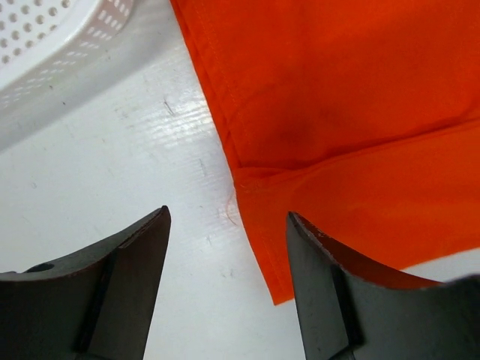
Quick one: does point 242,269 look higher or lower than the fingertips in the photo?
lower
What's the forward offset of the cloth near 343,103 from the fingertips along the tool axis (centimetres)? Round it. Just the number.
11
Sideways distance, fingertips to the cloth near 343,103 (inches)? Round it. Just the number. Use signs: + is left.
-3
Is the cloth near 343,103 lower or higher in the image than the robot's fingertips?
higher
